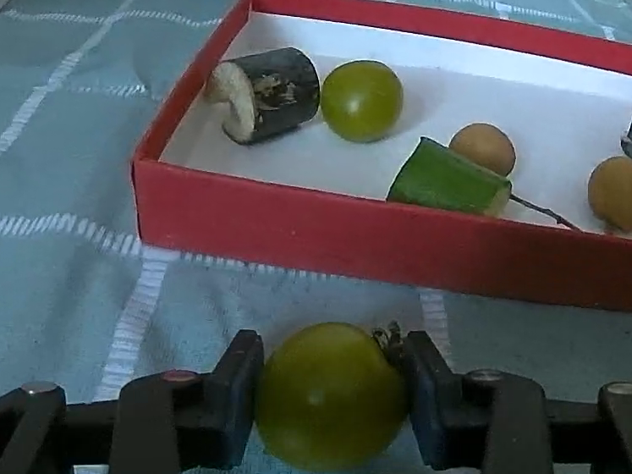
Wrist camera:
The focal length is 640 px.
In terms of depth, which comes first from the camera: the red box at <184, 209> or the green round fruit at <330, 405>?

Should be the green round fruit.

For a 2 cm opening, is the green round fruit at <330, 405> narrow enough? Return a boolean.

false

